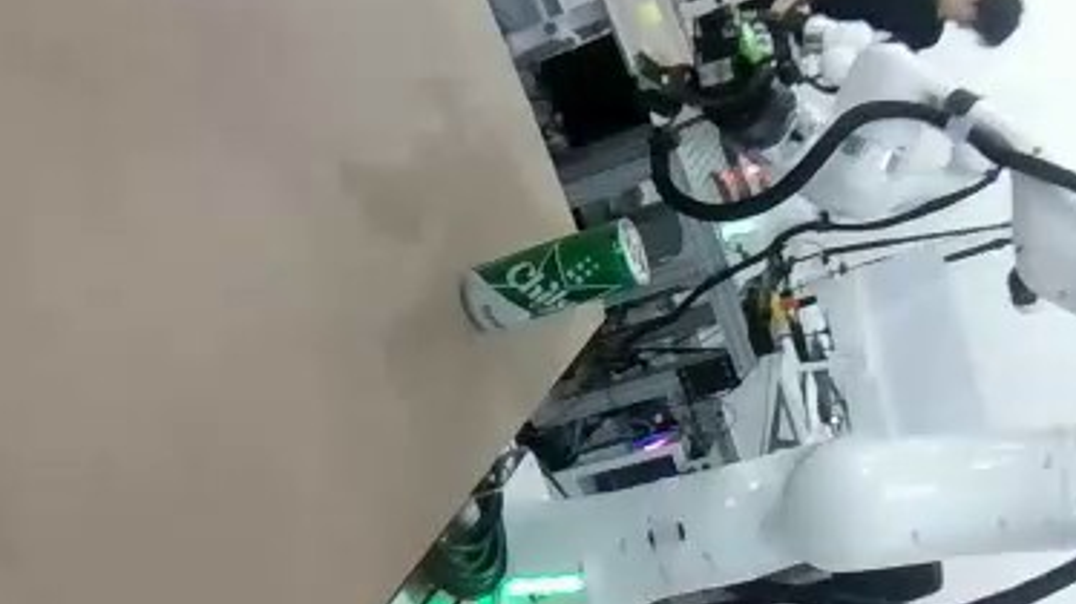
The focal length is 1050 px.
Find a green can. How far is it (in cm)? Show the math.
Location: (596, 263)
Opposite edges: (464, 304), (642, 248)
Apparent size = sqrt((642 - 464)^2 + (304 - 248)^2) = 187 px
Real size: about 14.2 cm
Distance from the camera = focal length * real size / apparent size = 1050 * 14.2 / 187 = 79.7 cm
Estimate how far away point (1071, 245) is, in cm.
76.5
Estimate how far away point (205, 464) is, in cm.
49.0
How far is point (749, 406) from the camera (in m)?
2.59
